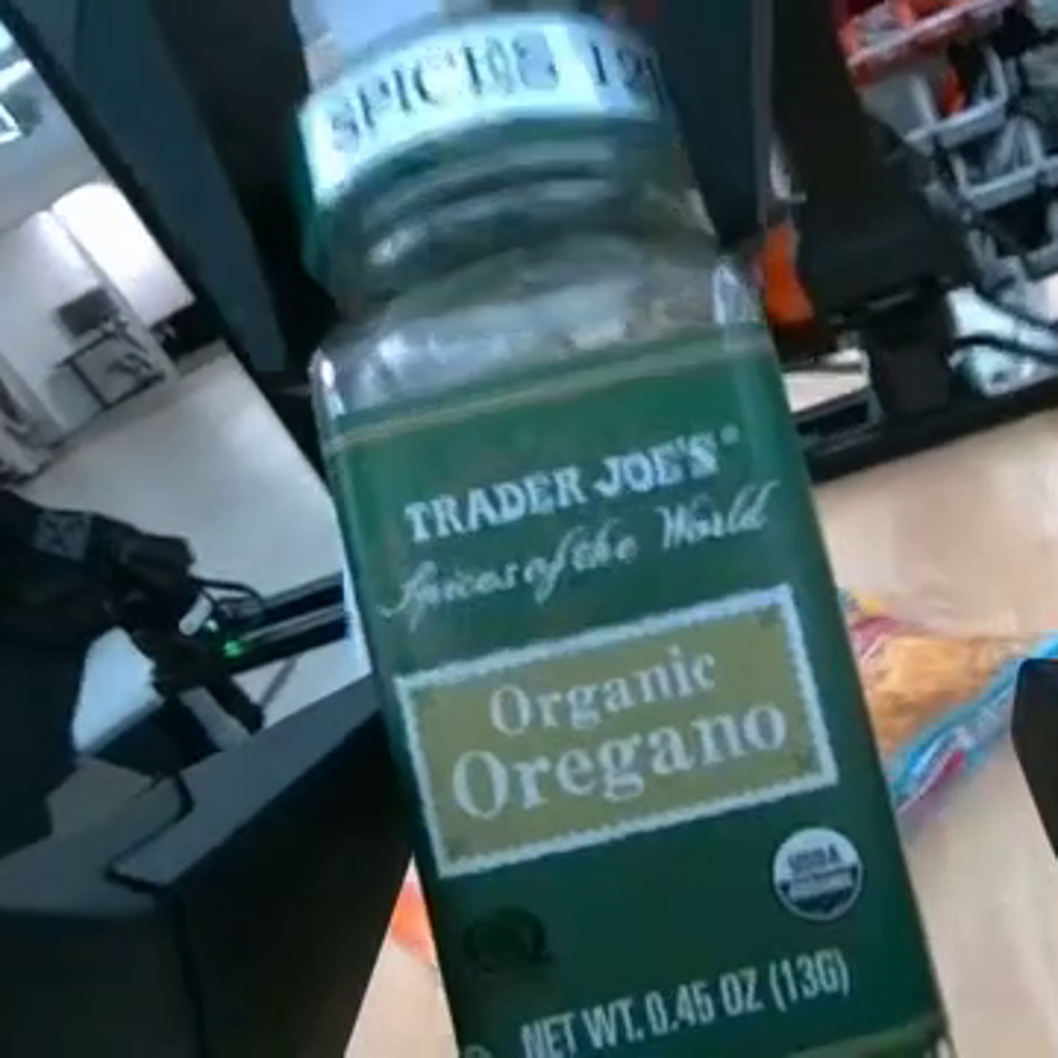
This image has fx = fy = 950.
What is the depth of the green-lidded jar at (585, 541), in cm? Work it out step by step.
True size ~ 4.0 cm
Opposite edges: (357, 597), (811, 486)
Apparent size = sqrt((811 - 357)**2 + (597 - 486)**2) = 467 px
Distance from the camera = focal length * true size / apparent size = 950 * 4.0 / 467 = 8.1 cm
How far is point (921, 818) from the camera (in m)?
0.349
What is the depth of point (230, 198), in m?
0.094
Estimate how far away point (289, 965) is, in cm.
7.3
